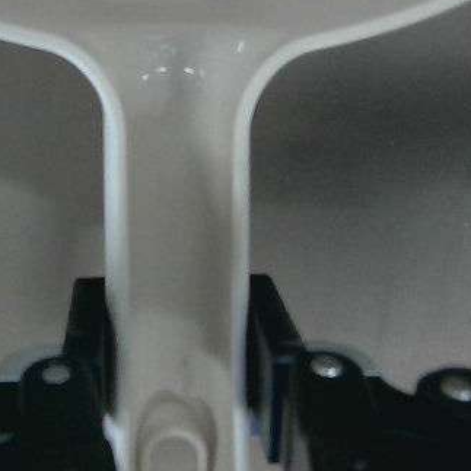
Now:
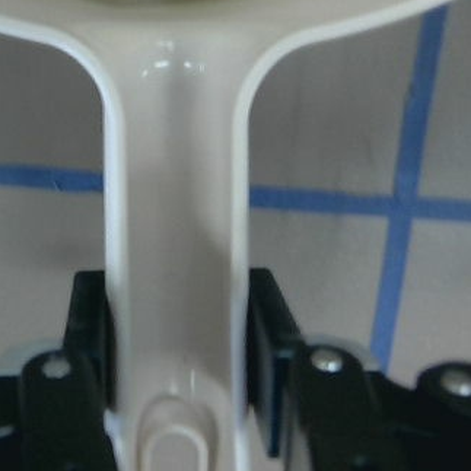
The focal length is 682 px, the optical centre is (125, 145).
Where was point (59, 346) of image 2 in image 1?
on the gripper
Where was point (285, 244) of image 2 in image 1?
out of view
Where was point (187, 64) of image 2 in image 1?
moved
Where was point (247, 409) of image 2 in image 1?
moved
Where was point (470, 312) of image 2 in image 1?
out of view
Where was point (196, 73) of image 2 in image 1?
moved
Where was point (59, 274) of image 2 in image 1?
out of view
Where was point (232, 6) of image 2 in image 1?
hidden
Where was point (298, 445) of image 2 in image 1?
on the gripper
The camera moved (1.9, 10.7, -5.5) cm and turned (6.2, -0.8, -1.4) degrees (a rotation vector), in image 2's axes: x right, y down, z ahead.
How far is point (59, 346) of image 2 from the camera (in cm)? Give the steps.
In image 1: it moves with the camera, so can't triangulate
Depth by eye ≈ 12.0 cm
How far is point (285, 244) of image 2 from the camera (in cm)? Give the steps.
In image 1: out of view, so can't triangulate
Depth by eye ≈ 28.7 cm
